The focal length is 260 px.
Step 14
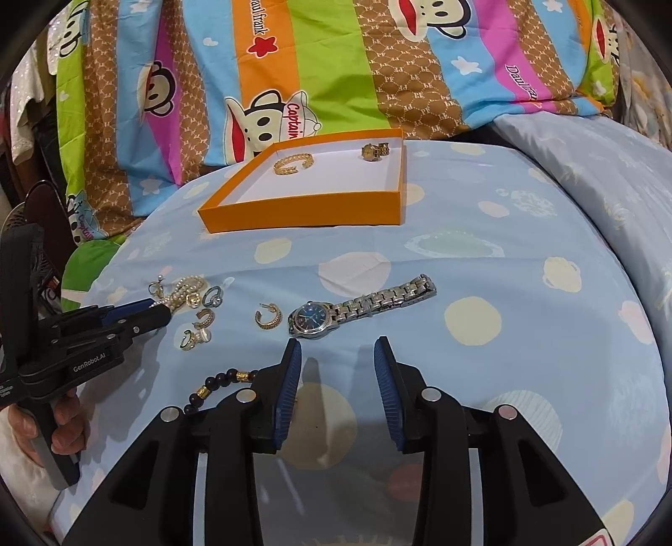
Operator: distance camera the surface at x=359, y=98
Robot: Approx. 41.6 centimeters.
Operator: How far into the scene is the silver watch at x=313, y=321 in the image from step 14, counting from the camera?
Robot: Approx. 15.2 centimeters.
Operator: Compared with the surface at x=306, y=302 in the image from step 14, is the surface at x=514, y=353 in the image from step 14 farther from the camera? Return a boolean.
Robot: False
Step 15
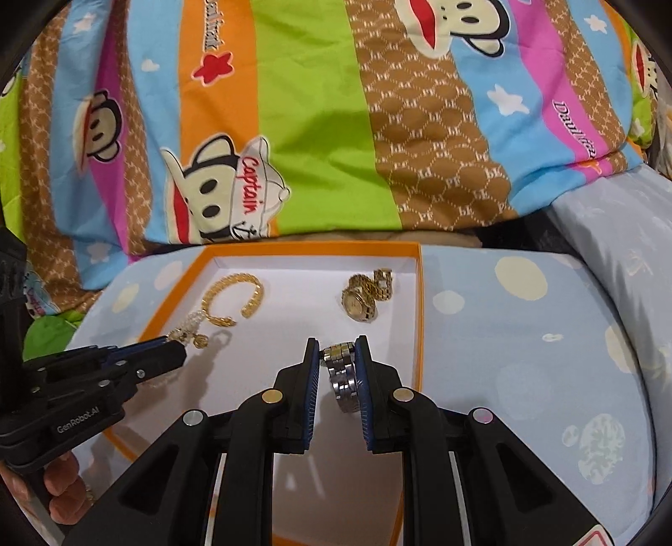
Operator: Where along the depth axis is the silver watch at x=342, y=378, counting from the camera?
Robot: Approx. 11.7 centimeters.
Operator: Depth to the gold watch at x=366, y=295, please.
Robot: Approx. 18.5 centimeters.
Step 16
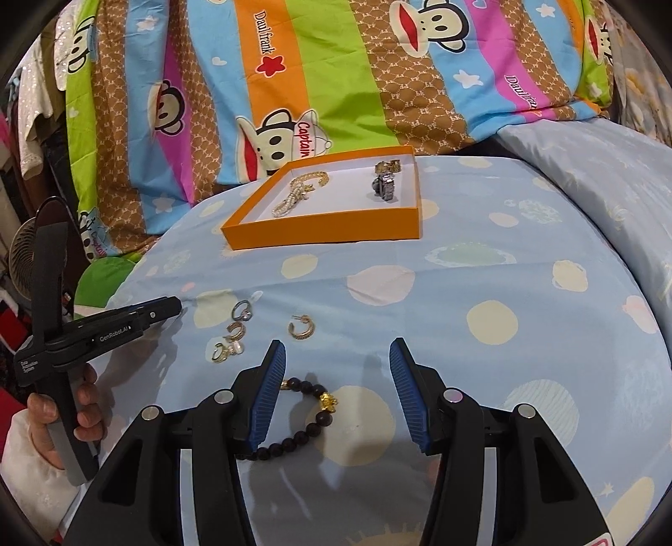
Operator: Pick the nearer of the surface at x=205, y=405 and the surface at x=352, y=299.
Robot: The surface at x=205, y=405.
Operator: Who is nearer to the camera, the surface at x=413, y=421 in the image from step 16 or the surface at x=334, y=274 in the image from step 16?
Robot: The surface at x=413, y=421 in the image from step 16.
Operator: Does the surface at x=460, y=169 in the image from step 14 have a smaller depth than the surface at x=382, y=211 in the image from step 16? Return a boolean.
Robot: False
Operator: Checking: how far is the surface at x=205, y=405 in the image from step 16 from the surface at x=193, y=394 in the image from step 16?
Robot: Approx. 11.7 centimeters.
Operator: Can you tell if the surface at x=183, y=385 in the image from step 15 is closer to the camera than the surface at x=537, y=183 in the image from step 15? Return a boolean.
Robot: True
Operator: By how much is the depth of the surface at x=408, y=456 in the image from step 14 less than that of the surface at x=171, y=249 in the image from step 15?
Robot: 28.4 centimeters.
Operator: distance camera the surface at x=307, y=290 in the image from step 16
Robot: Approx. 20.3 centimeters.
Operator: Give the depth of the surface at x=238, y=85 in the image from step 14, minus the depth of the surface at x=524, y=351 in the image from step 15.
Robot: 26.9 centimeters.
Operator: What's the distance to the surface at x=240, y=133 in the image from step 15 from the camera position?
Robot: Approx. 30.1 centimeters.
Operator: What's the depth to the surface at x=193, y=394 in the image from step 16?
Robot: Approx. 15.6 centimeters.
